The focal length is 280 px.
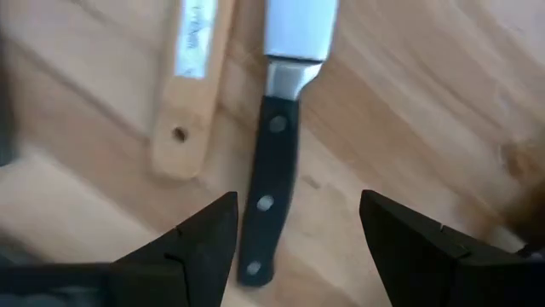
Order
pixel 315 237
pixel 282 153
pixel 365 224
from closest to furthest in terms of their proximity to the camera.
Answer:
pixel 365 224
pixel 282 153
pixel 315 237

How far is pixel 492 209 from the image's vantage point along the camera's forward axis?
0.452 ft

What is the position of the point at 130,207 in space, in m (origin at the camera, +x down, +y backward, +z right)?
(0.030, -0.153, -0.082)

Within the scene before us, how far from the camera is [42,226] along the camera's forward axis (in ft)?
0.53

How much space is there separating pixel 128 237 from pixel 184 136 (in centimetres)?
7.5

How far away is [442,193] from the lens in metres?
0.14

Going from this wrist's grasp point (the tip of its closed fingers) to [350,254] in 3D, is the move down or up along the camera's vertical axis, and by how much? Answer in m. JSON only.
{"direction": "down", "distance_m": 0.038}

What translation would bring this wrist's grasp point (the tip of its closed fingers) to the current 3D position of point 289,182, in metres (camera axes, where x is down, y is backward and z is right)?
(-0.006, -0.015, -0.006)

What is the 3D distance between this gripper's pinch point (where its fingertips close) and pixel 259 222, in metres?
0.03

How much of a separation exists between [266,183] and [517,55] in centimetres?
11.8

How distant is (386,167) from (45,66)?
169 millimetres

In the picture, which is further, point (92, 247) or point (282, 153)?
point (92, 247)

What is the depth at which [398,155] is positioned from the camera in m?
0.13

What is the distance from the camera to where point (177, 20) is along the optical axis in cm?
11.6

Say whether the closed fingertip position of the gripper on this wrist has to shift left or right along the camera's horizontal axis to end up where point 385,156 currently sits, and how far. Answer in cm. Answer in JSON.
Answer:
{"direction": "right", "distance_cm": 4.1}

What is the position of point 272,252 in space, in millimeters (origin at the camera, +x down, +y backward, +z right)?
(50, -138, -3)

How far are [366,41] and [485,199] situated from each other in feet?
0.33

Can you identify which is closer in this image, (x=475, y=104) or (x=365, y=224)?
(x=365, y=224)

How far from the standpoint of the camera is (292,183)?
12.6 cm

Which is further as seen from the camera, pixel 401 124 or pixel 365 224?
pixel 401 124

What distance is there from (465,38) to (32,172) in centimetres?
22.2

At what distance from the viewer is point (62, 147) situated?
14.2cm

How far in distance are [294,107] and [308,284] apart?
10.9cm

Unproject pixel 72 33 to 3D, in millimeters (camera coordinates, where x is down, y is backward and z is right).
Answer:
(-53, -122, -92)

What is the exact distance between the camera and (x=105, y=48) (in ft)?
0.41

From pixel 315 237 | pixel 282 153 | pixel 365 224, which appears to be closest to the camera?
pixel 365 224

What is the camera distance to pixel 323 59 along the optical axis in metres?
0.11
